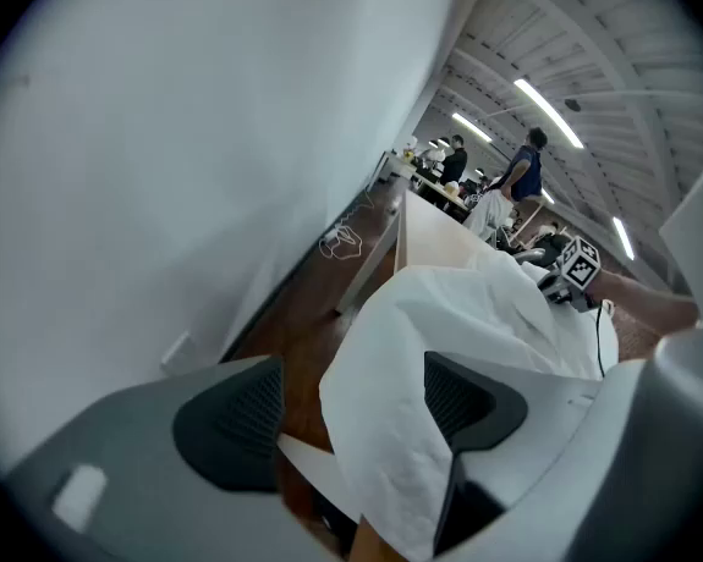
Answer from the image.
How far does pixel x=322, y=290 lie from the point of view of this shot? Reply in plain English.
Its depth is about 1.23 metres.

Work out whether pixel x=305, y=321 or pixel x=501, y=237 is the more distant one. Reply in plain English.
It would be pixel x=501, y=237.

I want the one farther from the camera, pixel x=489, y=193 or pixel x=479, y=244. Reply in plain English.
I think pixel x=489, y=193.

How far is pixel x=422, y=176 from where the picture was taken? Reply in plain English.
The camera is 1.64 metres from pixel x=422, y=176.

What is the depth value of pixel x=429, y=176? Reply in plain English.
1.62 metres or so.

